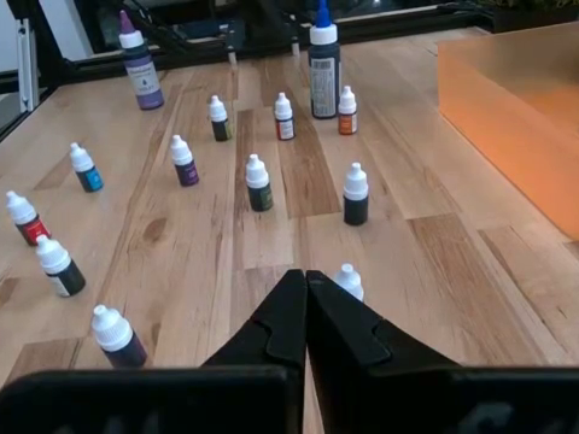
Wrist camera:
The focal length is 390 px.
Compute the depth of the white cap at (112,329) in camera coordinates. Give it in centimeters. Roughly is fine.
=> 20 centimeters
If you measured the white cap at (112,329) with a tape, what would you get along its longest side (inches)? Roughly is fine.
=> 1 inch
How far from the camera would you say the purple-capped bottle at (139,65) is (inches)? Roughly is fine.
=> 20 inches
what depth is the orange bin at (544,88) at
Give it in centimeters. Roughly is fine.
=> 42 centimeters
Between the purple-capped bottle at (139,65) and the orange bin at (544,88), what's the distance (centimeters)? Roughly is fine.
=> 48 centimeters
